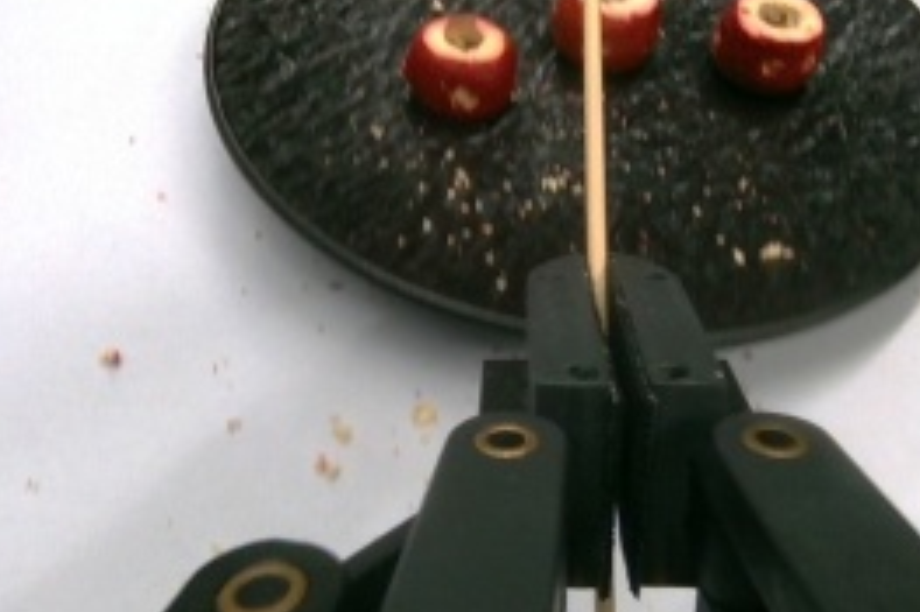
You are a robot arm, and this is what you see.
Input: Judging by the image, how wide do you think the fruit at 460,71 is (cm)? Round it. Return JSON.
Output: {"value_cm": 3}
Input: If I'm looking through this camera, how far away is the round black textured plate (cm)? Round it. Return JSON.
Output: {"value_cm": 19}
